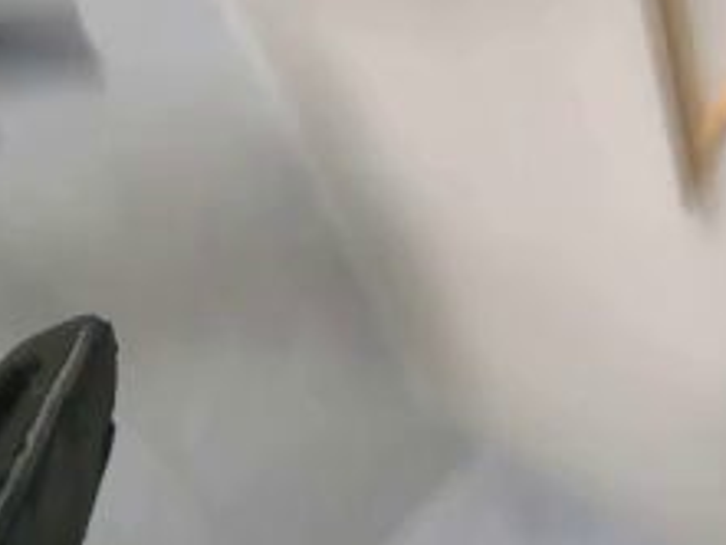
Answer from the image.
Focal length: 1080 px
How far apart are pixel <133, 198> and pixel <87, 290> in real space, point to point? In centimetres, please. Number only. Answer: 7.1
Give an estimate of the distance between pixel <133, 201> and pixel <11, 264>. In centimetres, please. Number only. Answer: 9.1
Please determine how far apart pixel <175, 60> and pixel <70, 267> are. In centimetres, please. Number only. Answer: 15.6
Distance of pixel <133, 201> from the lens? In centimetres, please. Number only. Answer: 76.1
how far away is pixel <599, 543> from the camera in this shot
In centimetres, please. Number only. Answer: 93.1
